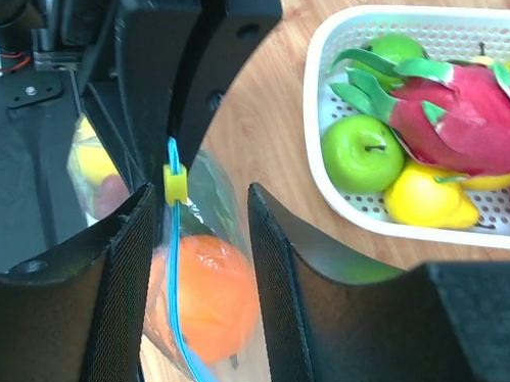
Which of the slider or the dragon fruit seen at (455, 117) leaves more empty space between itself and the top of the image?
The slider
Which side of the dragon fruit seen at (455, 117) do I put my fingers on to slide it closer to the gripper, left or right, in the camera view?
Right
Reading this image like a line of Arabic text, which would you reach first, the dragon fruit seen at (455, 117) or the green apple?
The dragon fruit
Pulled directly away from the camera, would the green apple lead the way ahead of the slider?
Yes
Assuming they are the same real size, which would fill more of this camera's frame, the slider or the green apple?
The slider
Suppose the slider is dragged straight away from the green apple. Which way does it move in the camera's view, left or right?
Left
